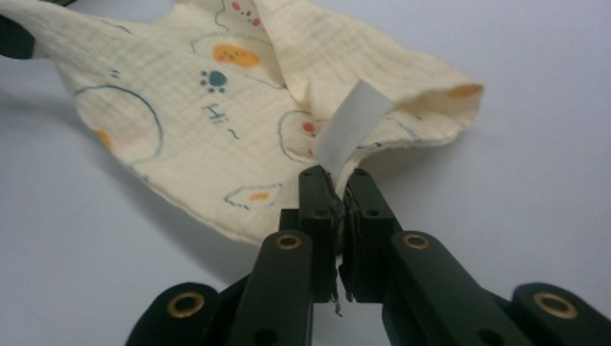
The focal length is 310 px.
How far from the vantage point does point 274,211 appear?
5.34 inches

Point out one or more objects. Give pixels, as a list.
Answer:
- white label [350, 126]

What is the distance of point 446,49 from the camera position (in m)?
0.252

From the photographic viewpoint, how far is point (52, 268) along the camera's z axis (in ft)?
0.560

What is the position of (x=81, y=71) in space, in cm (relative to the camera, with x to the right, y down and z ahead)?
(-13.6, -6.2, 19.0)

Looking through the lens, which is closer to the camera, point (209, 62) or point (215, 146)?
point (215, 146)

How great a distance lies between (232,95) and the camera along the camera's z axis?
0.638 ft

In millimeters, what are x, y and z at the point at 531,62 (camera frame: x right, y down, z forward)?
(173, -84, 238)

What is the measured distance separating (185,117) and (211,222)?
0.245 ft

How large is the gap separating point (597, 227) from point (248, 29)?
0.254m

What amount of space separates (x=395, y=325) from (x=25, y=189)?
24.1cm

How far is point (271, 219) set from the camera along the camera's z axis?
13.2cm

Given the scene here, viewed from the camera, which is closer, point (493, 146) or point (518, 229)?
point (518, 229)

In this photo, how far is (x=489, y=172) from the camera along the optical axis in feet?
0.610

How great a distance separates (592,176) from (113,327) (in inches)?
10.75

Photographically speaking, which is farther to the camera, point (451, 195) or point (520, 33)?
point (520, 33)

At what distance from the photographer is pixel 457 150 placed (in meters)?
0.196

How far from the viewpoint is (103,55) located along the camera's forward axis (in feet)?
0.614
